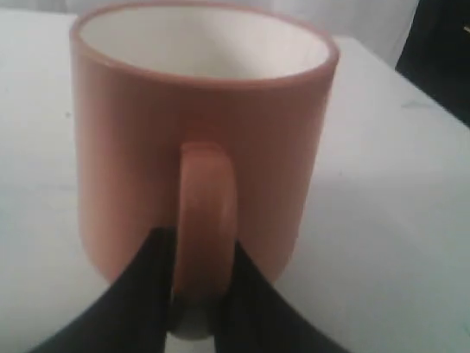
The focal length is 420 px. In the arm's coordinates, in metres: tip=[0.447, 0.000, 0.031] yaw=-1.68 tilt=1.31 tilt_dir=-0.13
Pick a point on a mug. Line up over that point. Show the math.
Mug: at (181, 129)
Where the gripper would land: (181, 340)
Gap right in the image ≈ -0.005 m
Gap up in the image ≈ 0.009 m
Image right, in the arm's axes = (cos(yaw), sin(yaw)) = (cos(-1.68), sin(-1.68)) = (-0.109, -0.994)
Image up, in the arm's axes = (-sin(yaw), cos(yaw)) = (0.994, -0.109)
Move = gap right × image right + gap up × image up = -0.005 × (-0.109, -0.994) + 0.009 × (0.994, -0.109) = (0.009, 0.004) m
Target = tip + move = (0.447, 0.000) + (0.009, 0.004) = (0.456, 0.004) m
Distance to move = √(0.009² + 0.004²) = 0.010 m
Lined up before the move (within 0.02 m)? 0.010 < 0.02, so yes
